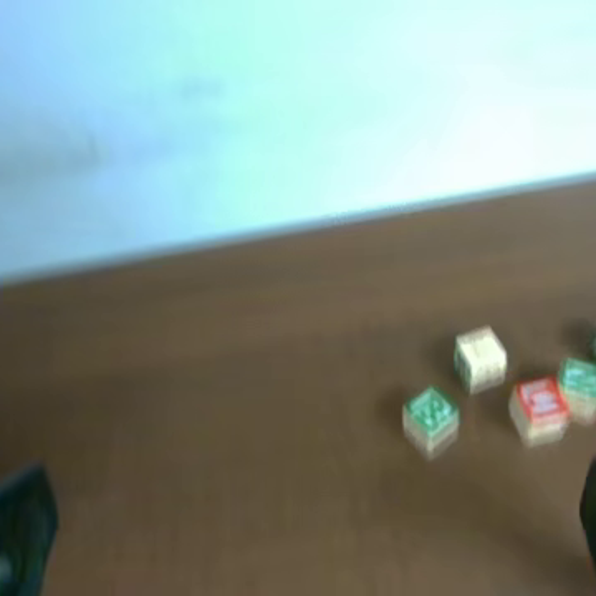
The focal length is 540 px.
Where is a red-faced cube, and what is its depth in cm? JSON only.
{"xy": [540, 411], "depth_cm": 38.2}
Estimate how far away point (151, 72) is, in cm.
44.6
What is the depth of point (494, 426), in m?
0.411
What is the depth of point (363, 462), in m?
0.405
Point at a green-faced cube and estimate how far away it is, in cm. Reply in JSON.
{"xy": [429, 413], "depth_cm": 39.2}
